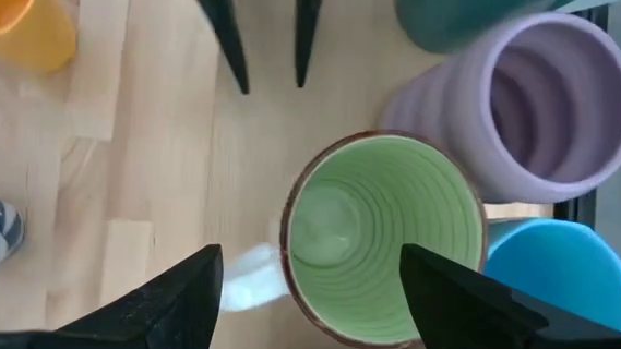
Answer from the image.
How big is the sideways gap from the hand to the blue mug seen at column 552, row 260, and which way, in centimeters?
13.4 cm to the right
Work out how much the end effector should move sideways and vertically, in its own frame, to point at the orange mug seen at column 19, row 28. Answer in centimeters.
20.9 cm to the left, then 8.1 cm up
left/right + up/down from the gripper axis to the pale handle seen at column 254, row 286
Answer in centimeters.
2.9 cm to the left, then 8.2 cm down
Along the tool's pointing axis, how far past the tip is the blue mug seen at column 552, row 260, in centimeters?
Approx. 7.0 cm
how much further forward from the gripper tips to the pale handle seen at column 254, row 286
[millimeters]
Approx. 104 mm
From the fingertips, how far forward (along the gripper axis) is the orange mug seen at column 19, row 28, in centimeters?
Approx. 19.7 cm
